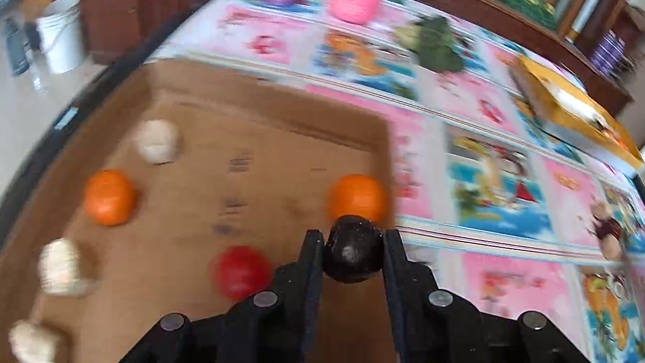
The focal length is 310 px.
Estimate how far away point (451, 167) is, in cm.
27.4
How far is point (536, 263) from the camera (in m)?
0.22
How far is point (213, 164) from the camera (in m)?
0.20
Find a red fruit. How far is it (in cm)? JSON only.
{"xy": [241, 272], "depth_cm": 13.2}
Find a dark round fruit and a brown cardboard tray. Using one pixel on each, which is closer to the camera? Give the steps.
Dark round fruit: pixel (353, 253), depth ≈ 10.8 cm
Brown cardboard tray: pixel (264, 141), depth ≈ 22.7 cm
Compare the depths: 10.8 < 22.7
Closer: dark round fruit
